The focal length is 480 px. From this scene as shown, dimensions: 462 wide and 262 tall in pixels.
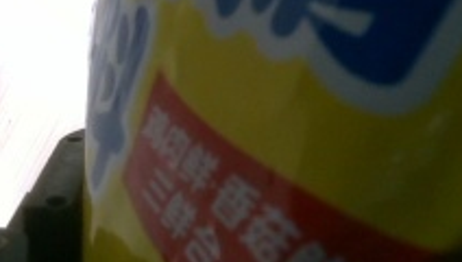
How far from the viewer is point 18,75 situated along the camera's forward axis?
7.07 inches

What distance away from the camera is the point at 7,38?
0.565ft

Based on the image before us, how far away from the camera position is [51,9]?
0.584ft

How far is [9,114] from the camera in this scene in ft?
0.601

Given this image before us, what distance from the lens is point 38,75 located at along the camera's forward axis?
18.4cm

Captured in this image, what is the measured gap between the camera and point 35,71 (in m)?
0.183

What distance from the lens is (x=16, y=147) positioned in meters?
0.188

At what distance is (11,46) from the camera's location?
174 millimetres
